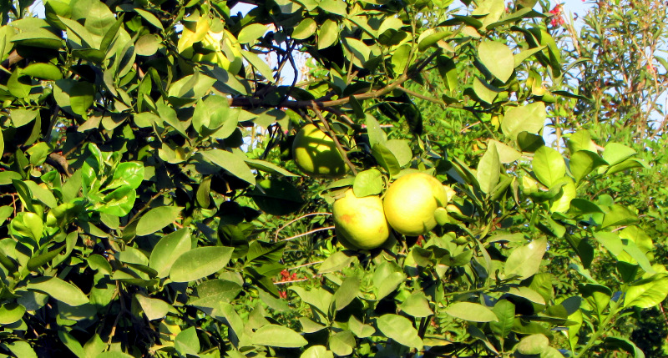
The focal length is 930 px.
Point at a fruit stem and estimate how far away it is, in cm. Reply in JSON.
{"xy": [334, 138], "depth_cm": 141.8}
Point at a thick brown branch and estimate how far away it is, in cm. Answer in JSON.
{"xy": [338, 101], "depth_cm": 145.8}
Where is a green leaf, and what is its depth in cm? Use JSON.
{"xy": [199, 263], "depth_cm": 128.3}
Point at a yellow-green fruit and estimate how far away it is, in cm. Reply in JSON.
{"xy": [414, 203], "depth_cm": 134.9}
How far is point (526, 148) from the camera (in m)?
1.353
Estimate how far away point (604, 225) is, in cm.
125.4
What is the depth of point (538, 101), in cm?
142.0
